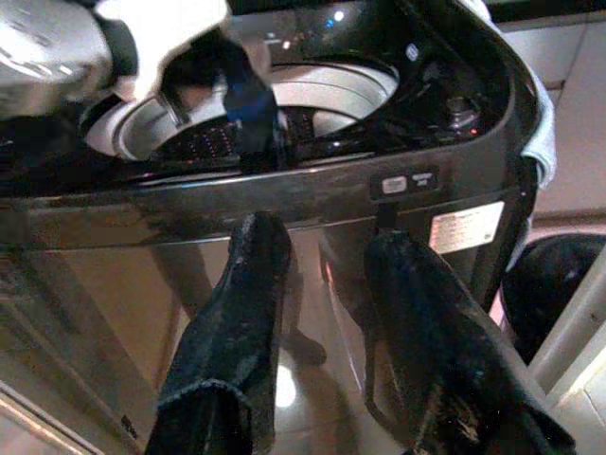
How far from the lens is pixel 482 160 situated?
284mm

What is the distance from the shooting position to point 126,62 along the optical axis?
227 mm

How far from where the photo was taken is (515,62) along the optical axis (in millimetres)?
307

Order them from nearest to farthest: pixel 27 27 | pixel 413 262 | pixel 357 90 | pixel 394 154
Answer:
pixel 413 262, pixel 27 27, pixel 394 154, pixel 357 90

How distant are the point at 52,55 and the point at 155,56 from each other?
5.3cm

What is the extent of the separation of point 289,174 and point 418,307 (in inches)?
8.75

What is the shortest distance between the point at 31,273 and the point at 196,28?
0.827ft

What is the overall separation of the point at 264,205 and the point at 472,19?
0.884 ft

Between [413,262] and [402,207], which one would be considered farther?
[402,207]

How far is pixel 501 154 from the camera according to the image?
0.283 meters

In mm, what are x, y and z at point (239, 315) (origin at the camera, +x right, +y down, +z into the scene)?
(-10, 15, 63)

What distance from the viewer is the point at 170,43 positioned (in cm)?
22.1

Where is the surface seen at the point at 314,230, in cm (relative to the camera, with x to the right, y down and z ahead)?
(1.0, 0.6, 31.0)

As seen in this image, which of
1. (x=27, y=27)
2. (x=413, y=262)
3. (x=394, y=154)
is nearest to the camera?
(x=413, y=262)

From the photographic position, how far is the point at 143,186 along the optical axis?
0.287 meters

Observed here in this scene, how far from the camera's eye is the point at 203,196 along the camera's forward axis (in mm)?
291

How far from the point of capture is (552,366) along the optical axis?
373 millimetres

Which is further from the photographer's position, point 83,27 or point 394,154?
point 394,154

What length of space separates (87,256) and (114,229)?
1.55 inches

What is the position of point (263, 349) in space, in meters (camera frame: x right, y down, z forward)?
(-0.006, 0.020, 0.061)

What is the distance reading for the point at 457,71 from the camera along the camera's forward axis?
0.361 m

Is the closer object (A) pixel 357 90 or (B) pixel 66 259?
(B) pixel 66 259

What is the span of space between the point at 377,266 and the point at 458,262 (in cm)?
28.9
